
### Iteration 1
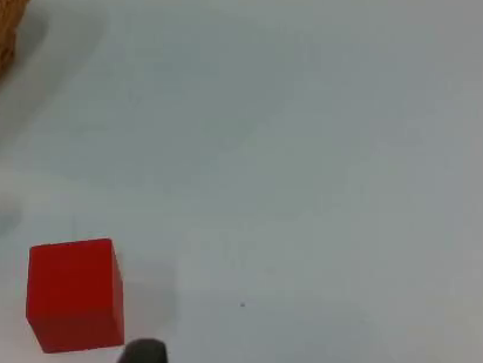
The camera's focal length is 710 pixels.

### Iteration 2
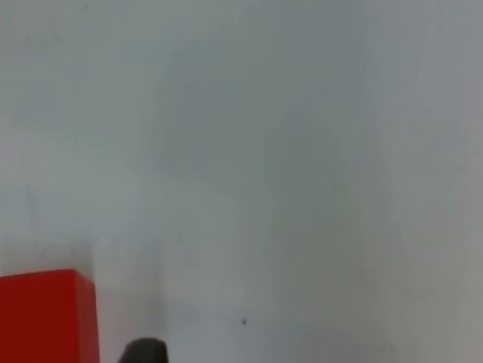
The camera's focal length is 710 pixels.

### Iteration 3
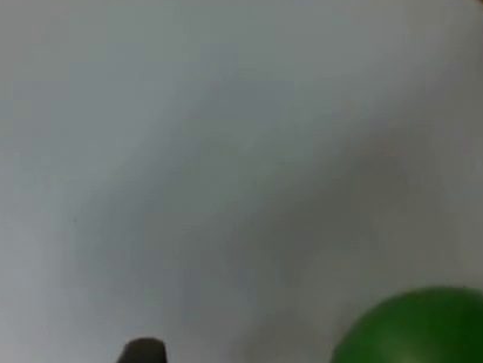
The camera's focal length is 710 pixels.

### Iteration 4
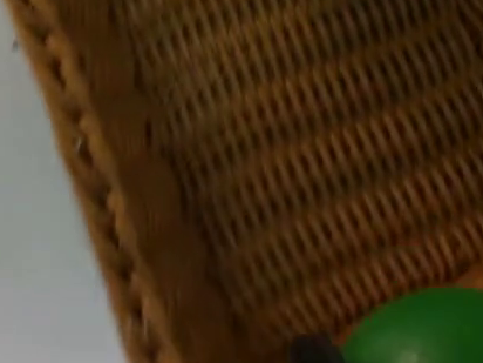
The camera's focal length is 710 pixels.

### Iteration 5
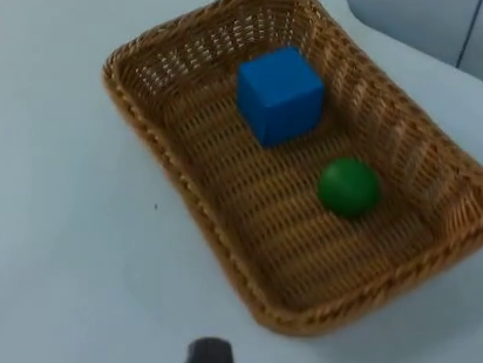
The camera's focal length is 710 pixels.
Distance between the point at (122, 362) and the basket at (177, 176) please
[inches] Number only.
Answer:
5.3
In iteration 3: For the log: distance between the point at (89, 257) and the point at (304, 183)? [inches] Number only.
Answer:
1.9
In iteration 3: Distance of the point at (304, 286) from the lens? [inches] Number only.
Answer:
5.9
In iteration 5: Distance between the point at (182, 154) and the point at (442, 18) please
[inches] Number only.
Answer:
11.1
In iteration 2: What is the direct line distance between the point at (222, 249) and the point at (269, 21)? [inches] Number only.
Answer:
5.5
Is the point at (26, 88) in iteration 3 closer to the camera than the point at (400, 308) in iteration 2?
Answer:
Yep.
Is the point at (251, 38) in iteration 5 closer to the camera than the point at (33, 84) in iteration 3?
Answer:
Nope.
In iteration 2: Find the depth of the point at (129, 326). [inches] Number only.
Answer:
14.5
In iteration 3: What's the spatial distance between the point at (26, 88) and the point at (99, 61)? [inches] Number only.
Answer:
0.6
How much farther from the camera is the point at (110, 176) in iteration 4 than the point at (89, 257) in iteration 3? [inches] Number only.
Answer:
2.7
